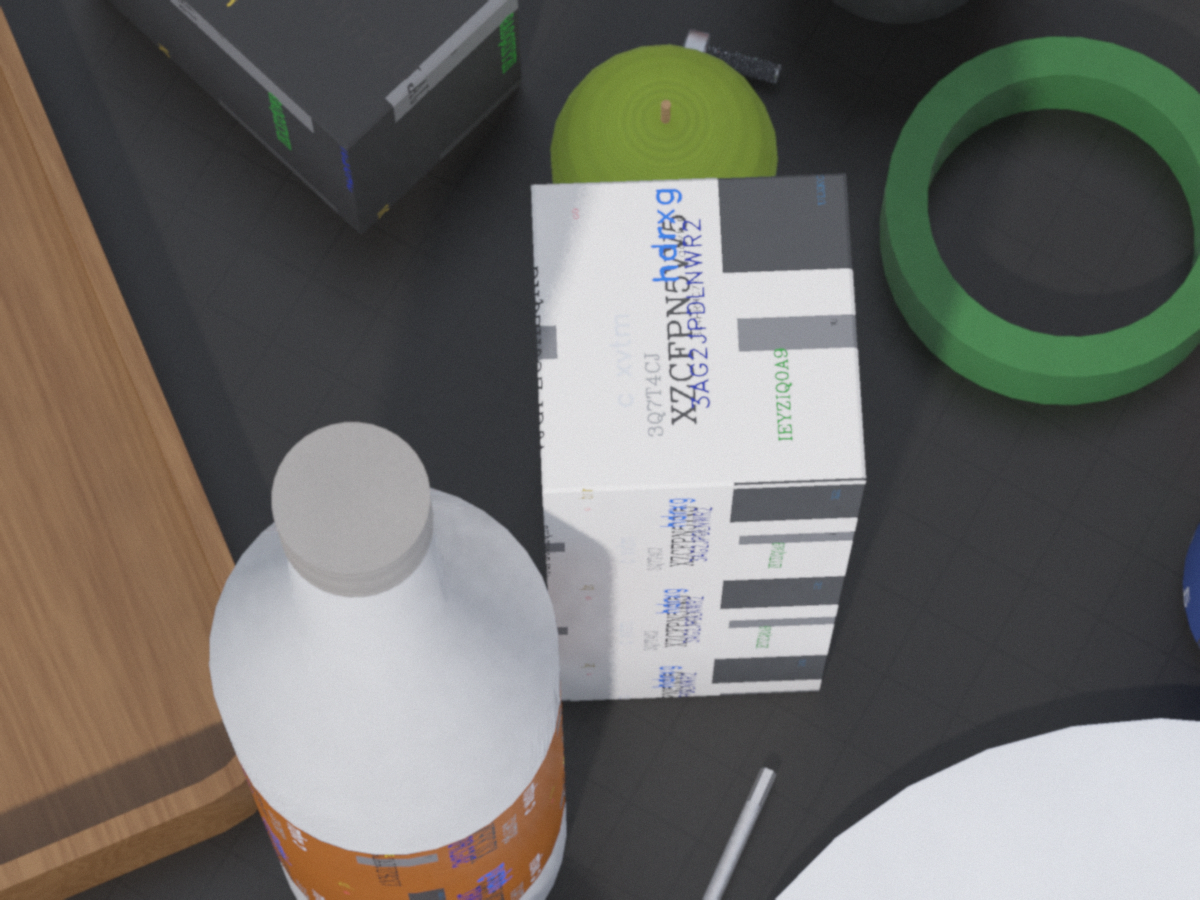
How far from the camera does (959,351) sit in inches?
40.87

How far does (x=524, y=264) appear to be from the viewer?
1.063 meters

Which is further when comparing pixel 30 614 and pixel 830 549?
pixel 30 614

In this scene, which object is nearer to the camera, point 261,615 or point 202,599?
point 261,615

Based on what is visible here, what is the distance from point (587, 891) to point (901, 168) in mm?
213

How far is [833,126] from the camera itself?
1075 millimetres

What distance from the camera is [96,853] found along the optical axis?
980mm

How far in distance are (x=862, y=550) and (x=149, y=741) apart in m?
0.197

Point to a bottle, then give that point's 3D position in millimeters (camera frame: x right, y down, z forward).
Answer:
(393,684), at (-42, 48, 791)

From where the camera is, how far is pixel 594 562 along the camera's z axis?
2.942 ft

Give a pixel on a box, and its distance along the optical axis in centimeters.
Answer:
(696,430), 84.5 centimeters

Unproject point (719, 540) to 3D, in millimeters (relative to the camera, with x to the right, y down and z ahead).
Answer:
(27, 21, 883)

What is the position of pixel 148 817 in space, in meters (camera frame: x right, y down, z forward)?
(-0.115, 0.093, 0.979)

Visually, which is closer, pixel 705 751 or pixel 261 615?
pixel 261 615

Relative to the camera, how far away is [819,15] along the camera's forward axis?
108.5cm

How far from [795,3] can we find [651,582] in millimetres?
236

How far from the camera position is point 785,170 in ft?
3.514

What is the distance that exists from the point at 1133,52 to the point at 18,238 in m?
0.311

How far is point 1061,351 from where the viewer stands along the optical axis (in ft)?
3.379
